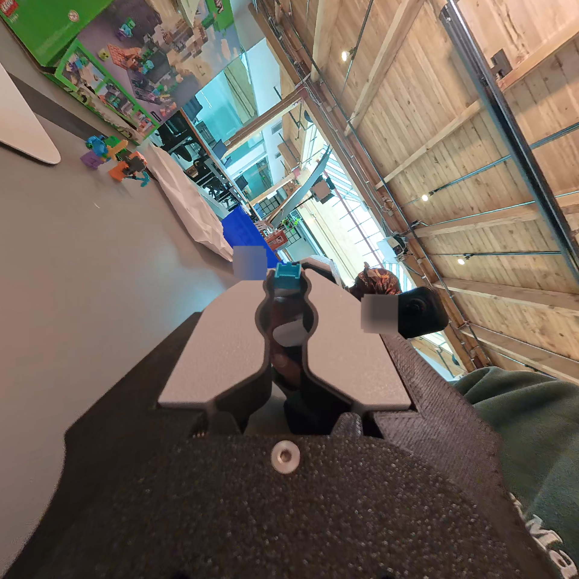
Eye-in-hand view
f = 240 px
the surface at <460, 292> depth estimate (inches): 174.6
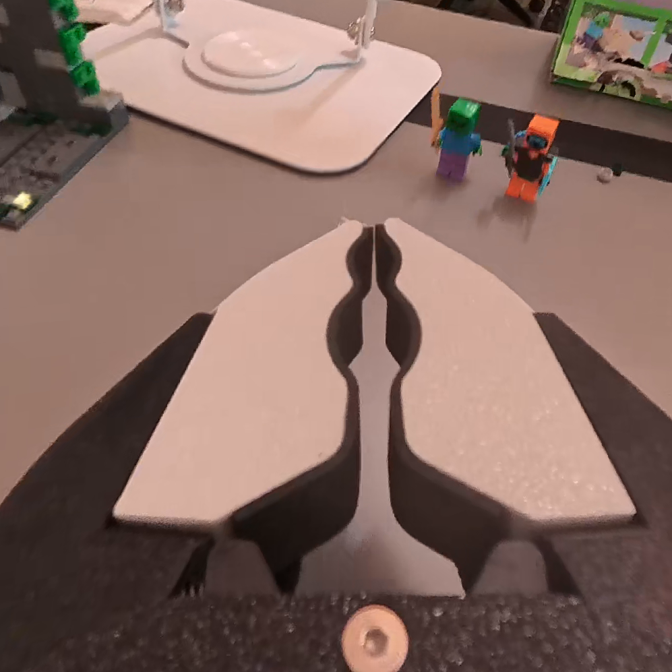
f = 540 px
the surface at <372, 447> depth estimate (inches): 7.5
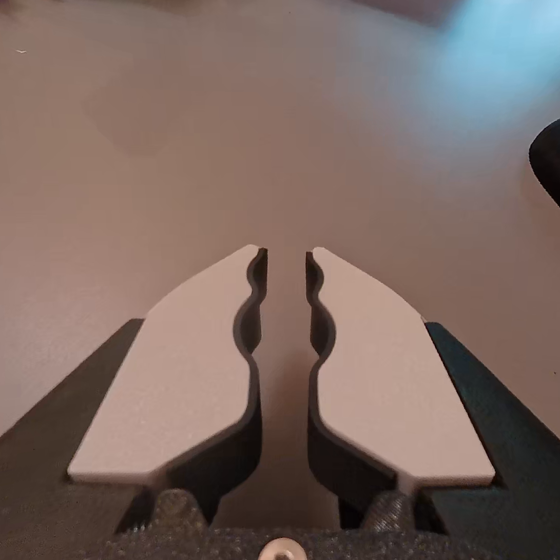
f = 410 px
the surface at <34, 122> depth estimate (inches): 9.3
